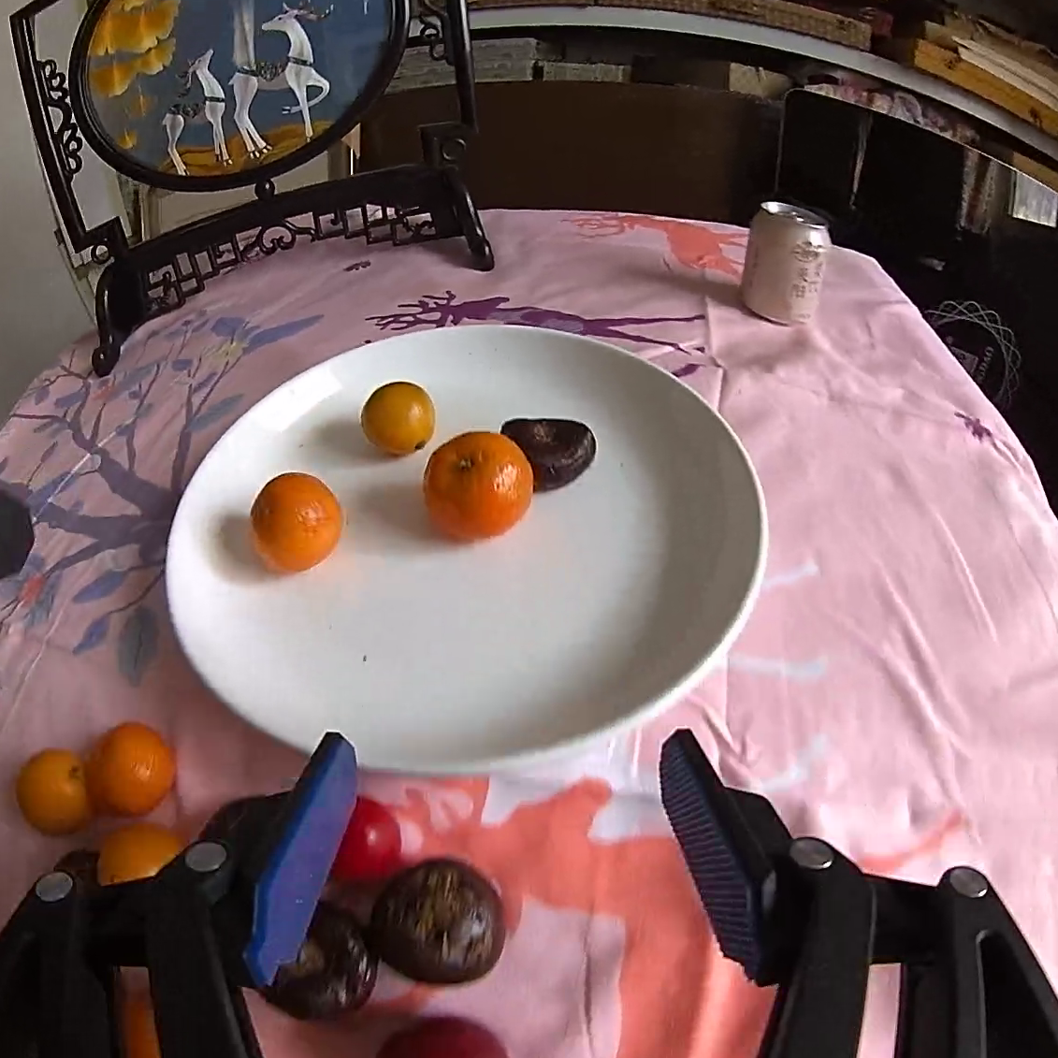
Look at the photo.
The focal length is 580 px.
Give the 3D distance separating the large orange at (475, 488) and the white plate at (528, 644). 65 mm.
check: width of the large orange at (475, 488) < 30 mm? No.
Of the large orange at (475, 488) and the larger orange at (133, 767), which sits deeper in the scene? The large orange.
